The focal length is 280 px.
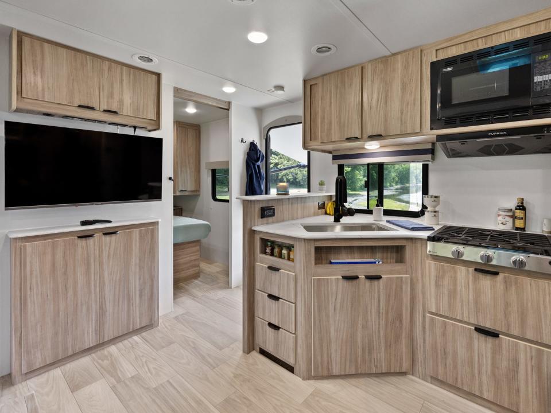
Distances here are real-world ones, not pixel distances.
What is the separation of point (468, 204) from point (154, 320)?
303cm

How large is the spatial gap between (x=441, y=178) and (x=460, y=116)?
0.73 meters

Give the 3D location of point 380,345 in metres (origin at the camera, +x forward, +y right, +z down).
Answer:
(1.98, 0.74, 0.97)

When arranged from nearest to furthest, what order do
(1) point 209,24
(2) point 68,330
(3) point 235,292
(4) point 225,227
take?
(1) point 209,24, (2) point 68,330, (3) point 235,292, (4) point 225,227

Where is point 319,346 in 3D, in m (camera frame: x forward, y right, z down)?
(1.98, 0.31, 0.98)

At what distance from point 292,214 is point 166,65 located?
174cm

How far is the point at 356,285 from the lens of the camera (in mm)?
1961

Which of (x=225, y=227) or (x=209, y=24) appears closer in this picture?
(x=209, y=24)

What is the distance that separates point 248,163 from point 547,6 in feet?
9.93

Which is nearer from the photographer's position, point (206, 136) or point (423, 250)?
point (423, 250)

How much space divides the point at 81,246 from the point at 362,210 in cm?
267

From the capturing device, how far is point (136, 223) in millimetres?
2520

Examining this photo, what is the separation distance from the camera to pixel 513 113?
1786 mm

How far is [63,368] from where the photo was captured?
2127mm

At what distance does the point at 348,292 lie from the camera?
6.44 feet

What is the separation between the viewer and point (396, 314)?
198cm

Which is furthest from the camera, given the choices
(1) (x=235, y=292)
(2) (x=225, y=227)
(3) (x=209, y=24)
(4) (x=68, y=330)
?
(2) (x=225, y=227)

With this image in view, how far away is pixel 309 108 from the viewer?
2.79 meters

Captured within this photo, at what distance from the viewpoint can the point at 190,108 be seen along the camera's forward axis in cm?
407

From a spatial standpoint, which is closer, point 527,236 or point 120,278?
point 527,236

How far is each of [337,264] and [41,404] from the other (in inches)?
82.2

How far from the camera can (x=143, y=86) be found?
2.57 meters

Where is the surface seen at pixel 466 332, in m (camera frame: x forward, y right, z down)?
(1.77, 1.20, 0.79)
